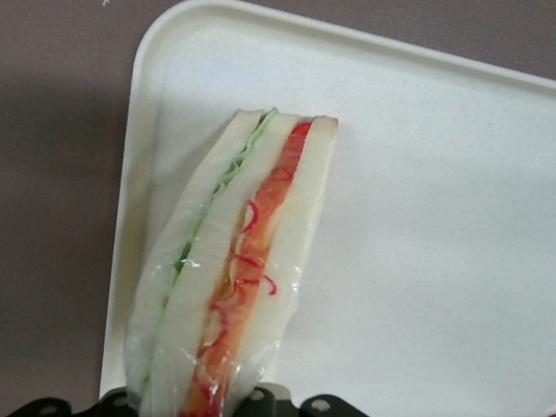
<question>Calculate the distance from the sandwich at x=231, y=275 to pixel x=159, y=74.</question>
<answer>0.107 m</answer>
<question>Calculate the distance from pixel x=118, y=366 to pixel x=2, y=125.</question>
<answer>0.133 m</answer>
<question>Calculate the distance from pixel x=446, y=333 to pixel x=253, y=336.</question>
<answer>0.158 m</answer>
